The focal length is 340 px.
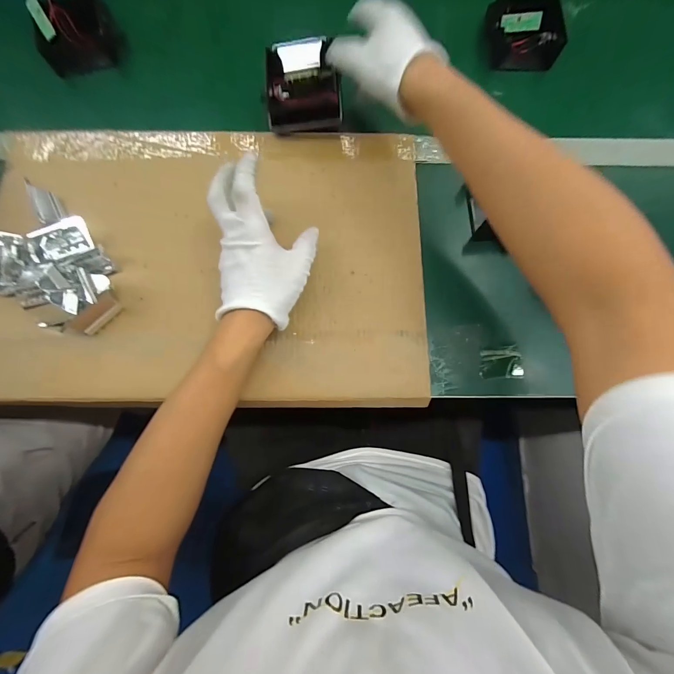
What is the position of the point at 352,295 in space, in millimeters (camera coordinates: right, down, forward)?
(19, -48, 392)

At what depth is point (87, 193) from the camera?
16.10 inches

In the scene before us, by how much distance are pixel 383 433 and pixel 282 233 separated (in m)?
0.332

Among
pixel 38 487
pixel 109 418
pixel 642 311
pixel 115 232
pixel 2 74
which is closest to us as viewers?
pixel 642 311

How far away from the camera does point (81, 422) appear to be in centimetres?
56.0

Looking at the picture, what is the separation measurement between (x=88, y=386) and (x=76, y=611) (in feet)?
0.753

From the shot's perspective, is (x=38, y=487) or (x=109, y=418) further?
(x=109, y=418)

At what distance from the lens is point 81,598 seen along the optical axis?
9.96 inches

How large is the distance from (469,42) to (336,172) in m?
0.320

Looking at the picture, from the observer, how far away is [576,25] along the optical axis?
64.3cm

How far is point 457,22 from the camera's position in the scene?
504 millimetres

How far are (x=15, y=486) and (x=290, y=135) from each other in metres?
0.644

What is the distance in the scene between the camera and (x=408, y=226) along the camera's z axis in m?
0.410

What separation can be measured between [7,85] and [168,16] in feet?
1.467

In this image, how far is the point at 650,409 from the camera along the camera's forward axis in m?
0.196

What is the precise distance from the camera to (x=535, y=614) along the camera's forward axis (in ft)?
0.684

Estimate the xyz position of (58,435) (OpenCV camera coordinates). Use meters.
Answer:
(-0.429, 0.151, 0.517)

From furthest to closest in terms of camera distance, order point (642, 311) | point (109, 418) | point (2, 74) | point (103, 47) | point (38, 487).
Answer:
point (2, 74) → point (109, 418) → point (38, 487) → point (103, 47) → point (642, 311)

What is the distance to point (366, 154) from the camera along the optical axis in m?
0.433

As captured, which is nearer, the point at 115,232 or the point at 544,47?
the point at 115,232

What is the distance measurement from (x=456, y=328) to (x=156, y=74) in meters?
0.627

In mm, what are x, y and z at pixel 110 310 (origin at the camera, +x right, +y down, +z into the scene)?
(-250, -29, 371)

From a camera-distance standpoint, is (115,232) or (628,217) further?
(115,232)
